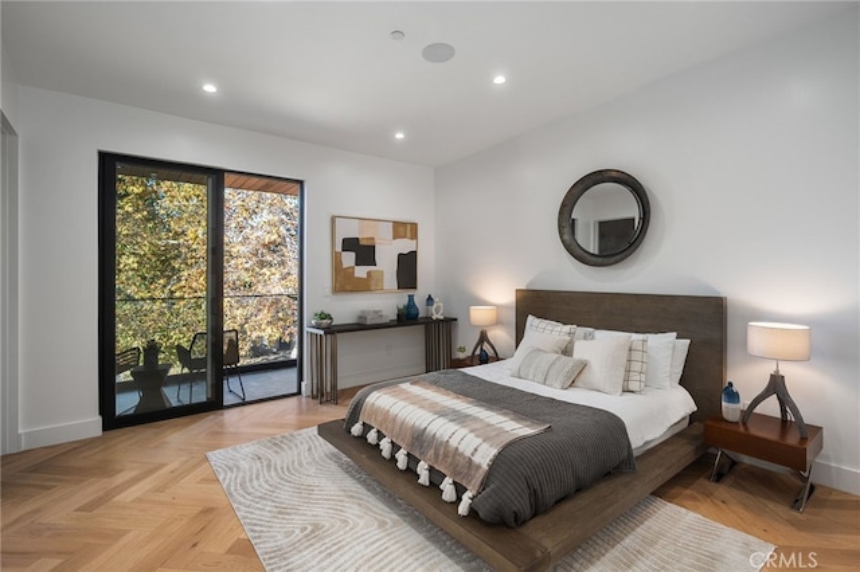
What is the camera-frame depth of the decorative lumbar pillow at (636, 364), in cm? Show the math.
Opposite edges: (641, 336), (633, 393)
True size across the view ≈ 41.1 cm
Size in the image = √((641 - 633)² + (393 - 336)²) = 58 px
Focal length ≈ 400 px
Distance = focal length × true size / size in the image = 400 × 41.1 / 58 = 283.4 cm
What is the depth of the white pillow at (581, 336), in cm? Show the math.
Opposite edges: (581, 326), (571, 356)
True size across the view ≈ 26.8 cm
Size in the image = √((581 - 571)² + (356 - 326)²) = 32 px
Distance = focal length × true size / size in the image = 400 × 26.8 / 32 = 335.0 cm
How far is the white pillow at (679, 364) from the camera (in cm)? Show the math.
Opposite edges: (684, 338), (673, 384)
True size across the view ≈ 35.9 cm
Size in the image = √((684 - 673)² + (384 - 338)²) = 47 px
Distance = focal length × true size / size in the image = 400 × 35.9 / 47 = 305.5 cm
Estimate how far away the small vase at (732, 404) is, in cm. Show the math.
Opposite edges: (730, 381), (730, 422)
True size across the view ≈ 27.0 cm
Size in the image = 422 - 381 = 41 px
Distance = focal length × true size / size in the image = 400 × 27.0 / 41 = 263.4 cm
